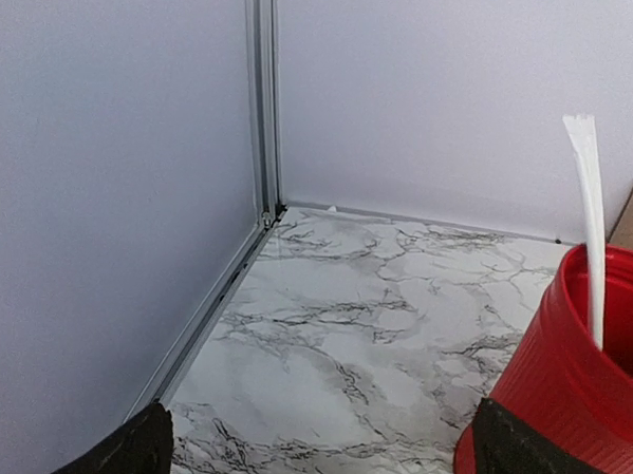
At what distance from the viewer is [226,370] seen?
26.5 cm

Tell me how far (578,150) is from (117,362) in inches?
13.24

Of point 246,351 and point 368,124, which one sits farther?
point 368,124

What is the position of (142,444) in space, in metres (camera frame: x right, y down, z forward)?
(-0.045, 0.054, 0.074)

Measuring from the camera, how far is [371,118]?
1.442 feet

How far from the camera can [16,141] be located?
14.4 centimetres

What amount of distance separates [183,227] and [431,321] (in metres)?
0.25

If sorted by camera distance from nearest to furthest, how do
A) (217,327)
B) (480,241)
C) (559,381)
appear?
(559,381) → (217,327) → (480,241)

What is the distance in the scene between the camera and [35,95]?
150 mm

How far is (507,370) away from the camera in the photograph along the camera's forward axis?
6.14 inches

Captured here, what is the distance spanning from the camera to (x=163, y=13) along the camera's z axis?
0.795 ft

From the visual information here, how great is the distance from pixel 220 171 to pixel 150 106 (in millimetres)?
148

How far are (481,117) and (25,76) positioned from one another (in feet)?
1.49

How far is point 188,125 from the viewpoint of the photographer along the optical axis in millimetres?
321

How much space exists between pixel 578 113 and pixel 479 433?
1.464 ft

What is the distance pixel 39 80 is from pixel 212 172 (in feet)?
0.78

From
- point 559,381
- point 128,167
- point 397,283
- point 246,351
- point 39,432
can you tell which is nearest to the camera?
point 559,381

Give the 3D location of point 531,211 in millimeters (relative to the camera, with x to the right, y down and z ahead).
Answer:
(300, -36, 438)

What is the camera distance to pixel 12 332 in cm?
14.9

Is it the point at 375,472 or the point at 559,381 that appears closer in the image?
the point at 559,381

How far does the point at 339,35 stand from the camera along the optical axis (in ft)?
1.29

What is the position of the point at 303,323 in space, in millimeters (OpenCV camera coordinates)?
(-11, 77, 310)
